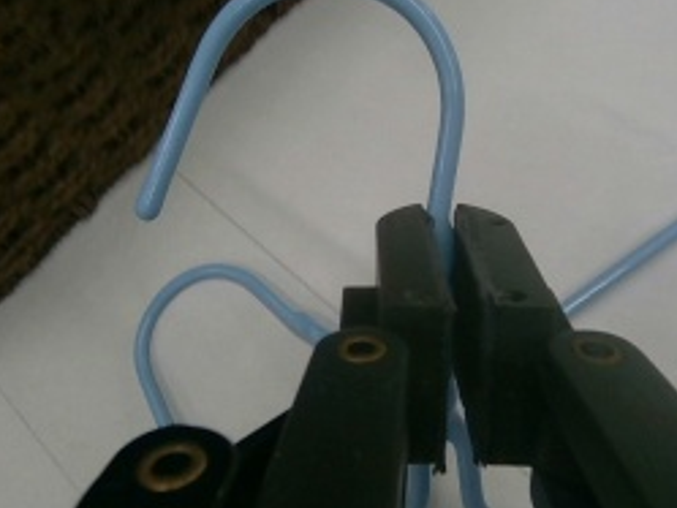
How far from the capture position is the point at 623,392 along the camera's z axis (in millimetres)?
60

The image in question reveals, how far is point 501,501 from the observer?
16.1 centimetres

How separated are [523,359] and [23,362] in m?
0.19

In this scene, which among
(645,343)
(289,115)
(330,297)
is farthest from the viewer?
(289,115)

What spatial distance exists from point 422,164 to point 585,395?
145mm

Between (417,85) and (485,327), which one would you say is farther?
(417,85)

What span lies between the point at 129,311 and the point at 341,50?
12.0 cm

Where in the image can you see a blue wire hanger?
[449,107]

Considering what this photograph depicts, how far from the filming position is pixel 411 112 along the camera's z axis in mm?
205

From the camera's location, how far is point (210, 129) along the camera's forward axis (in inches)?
8.70

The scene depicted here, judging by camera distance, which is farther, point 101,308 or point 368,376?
point 101,308

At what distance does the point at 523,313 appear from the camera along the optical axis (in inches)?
2.83

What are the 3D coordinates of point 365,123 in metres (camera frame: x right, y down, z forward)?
(0.010, -0.046, 0.208)

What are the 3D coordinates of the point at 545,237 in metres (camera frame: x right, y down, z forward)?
(0.065, -0.005, 0.181)

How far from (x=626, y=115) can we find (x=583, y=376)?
0.506 feet

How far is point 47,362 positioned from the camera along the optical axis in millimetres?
204

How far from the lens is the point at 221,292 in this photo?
7.83 inches

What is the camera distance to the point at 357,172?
20.2 centimetres
